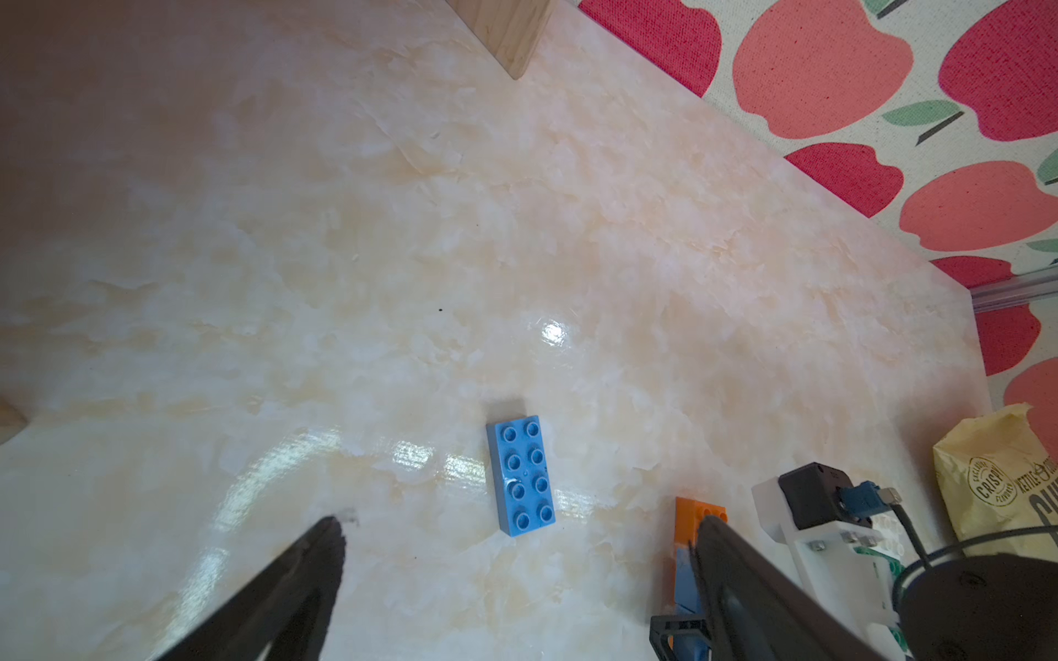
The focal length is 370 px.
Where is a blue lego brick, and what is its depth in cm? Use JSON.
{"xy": [519, 478], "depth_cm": 23.3}
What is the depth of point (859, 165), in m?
0.502
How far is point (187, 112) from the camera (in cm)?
22.8
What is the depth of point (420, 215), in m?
0.270
